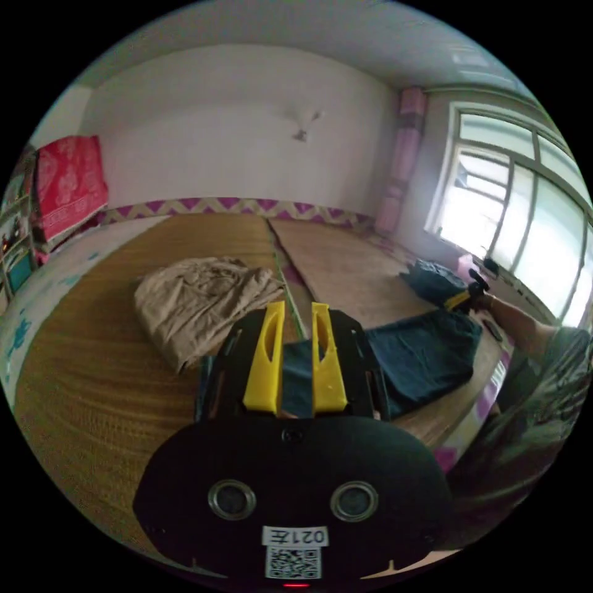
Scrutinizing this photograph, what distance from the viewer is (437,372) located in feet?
1.574

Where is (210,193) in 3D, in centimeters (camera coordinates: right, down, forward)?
(-103.5, -126.2, 163.4)

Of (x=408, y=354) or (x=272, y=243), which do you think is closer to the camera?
(x=408, y=354)

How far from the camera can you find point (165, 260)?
2.436ft

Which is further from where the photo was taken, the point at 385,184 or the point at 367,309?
the point at 385,184

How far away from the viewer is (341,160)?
176.2cm

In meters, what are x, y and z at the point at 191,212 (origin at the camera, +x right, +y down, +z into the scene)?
(-1.293, -1.063, 1.684)

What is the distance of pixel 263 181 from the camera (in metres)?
1.744

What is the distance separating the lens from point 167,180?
52.79 inches

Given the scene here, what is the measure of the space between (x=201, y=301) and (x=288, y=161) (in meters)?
2.017

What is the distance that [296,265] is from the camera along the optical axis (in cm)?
94.6

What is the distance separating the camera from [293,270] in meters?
0.905

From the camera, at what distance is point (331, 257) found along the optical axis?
115.9 centimetres

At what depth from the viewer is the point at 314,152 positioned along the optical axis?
1.642m

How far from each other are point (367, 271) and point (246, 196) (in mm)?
1662

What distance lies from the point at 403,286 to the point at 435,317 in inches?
12.76

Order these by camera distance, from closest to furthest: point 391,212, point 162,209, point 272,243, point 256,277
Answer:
point 256,277, point 272,243, point 162,209, point 391,212

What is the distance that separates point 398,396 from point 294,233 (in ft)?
4.701

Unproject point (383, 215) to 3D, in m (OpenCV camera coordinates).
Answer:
(1.169, -1.199, 2.095)

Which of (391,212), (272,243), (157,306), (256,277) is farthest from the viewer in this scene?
(391,212)

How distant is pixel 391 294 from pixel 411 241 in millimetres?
1593

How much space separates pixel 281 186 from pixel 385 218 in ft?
4.776

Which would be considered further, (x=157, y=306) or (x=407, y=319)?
(x=407, y=319)
